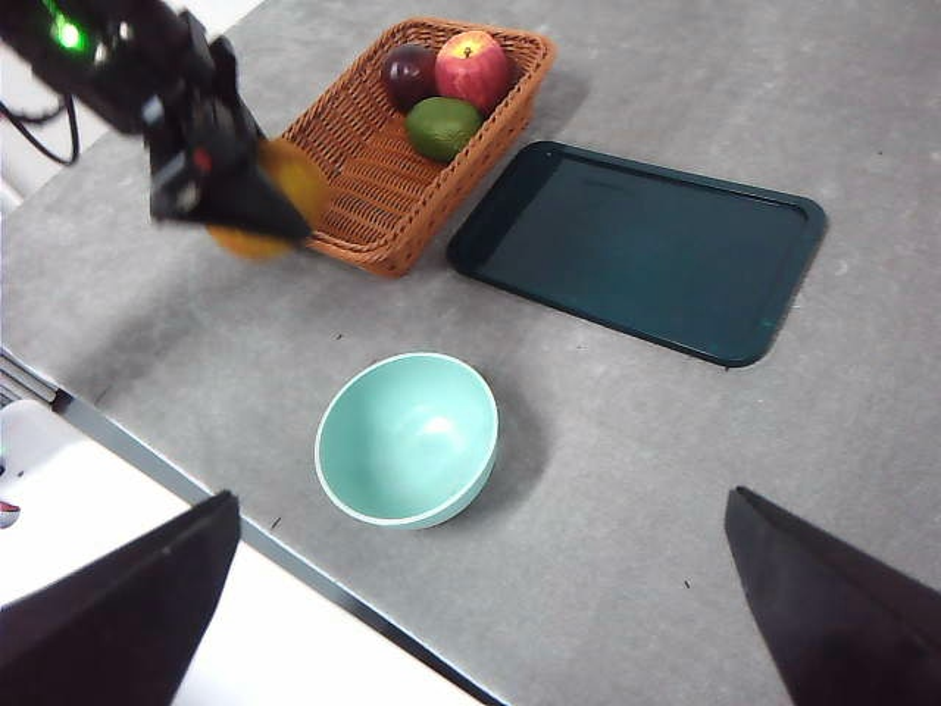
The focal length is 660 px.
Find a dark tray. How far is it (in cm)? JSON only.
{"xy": [635, 246], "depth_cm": 52.7}
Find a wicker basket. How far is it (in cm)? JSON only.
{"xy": [377, 191], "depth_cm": 62.1}
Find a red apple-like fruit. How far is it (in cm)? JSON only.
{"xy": [472, 69], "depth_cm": 58.8}
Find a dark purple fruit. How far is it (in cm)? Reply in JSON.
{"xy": [408, 69], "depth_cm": 61.5}
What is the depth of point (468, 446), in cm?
45.3
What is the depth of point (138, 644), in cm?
9.3
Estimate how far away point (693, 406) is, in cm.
44.5
